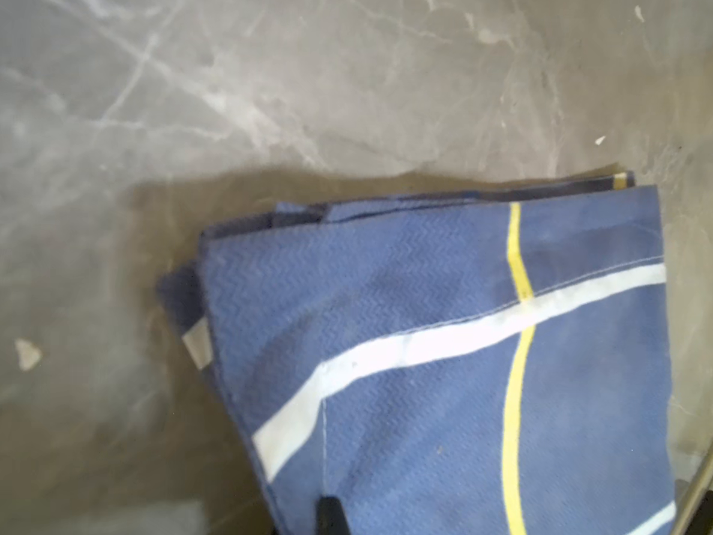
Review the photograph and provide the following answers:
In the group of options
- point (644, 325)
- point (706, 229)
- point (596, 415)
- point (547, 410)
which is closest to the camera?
point (547, 410)

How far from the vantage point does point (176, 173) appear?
0.262ft

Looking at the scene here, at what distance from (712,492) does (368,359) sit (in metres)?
0.353

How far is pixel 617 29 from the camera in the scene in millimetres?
203

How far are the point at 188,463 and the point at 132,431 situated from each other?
0.014 meters

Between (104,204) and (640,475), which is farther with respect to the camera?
(640,475)

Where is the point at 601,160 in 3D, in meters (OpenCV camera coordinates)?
(0.106, -0.043, 0.198)

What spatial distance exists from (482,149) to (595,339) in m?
0.086

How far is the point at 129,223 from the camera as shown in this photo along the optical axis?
7.4 centimetres

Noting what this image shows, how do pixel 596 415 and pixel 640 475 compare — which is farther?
pixel 640 475

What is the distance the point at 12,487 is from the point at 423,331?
0.093 metres

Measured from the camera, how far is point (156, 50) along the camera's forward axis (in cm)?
7.8

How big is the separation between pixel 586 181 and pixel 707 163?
162 millimetres

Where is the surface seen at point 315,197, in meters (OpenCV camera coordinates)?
(-0.011, -0.016, 0.102)

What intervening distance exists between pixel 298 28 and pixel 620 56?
0.175 meters

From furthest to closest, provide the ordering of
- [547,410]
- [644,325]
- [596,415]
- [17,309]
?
[644,325] → [596,415] → [547,410] → [17,309]

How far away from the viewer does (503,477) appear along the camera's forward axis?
0.135 m

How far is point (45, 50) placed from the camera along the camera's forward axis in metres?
0.066

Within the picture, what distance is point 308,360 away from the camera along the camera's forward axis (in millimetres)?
82

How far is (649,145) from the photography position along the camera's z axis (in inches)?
9.11

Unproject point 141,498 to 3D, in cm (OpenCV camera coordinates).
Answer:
(-4.5, 4.5, 7.6)

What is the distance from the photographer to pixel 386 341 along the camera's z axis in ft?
0.332

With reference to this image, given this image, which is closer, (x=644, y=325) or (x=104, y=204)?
(x=104, y=204)
